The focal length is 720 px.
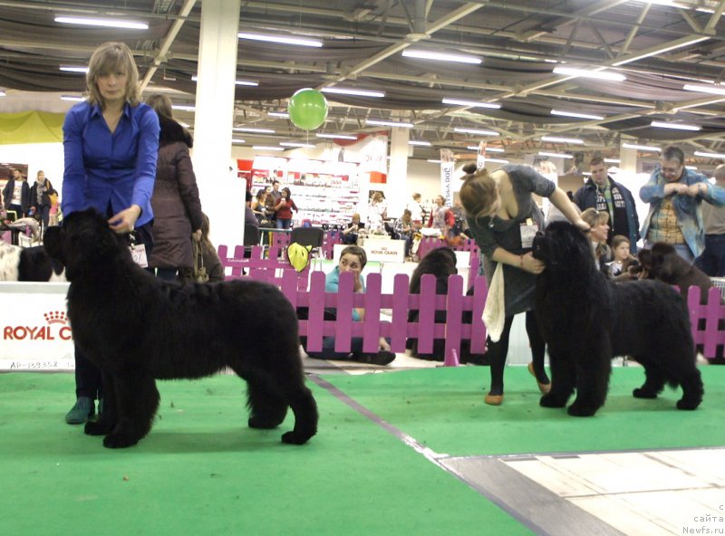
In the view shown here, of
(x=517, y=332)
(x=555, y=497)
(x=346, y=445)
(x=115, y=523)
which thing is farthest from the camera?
(x=517, y=332)

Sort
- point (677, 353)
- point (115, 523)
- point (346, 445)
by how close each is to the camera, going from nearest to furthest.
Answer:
point (115, 523), point (346, 445), point (677, 353)

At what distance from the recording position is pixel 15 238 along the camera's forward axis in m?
13.0

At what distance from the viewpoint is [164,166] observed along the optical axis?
3.89m

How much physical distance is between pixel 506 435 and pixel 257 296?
1.47 metres

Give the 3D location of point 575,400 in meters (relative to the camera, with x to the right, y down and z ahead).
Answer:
(1.20, 0.75, 4.03)

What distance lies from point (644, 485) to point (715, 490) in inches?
10.7

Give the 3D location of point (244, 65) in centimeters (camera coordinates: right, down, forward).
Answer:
(-310, -530, 1875)

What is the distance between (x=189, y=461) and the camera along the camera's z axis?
115 inches

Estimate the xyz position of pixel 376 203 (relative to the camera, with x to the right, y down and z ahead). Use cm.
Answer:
(42, -195, 2158)

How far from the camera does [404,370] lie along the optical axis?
17.1 ft

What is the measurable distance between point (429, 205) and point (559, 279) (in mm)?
33333

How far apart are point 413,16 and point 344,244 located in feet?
21.9

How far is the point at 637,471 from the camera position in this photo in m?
3.04

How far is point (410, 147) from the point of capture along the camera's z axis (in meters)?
30.1

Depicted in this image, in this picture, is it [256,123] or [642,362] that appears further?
[256,123]

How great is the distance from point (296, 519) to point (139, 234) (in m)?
1.66

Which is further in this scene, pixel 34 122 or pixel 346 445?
pixel 34 122

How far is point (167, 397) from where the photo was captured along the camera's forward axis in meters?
4.07

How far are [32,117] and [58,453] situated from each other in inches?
812

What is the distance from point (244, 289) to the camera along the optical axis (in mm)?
3105

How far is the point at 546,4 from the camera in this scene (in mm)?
14125
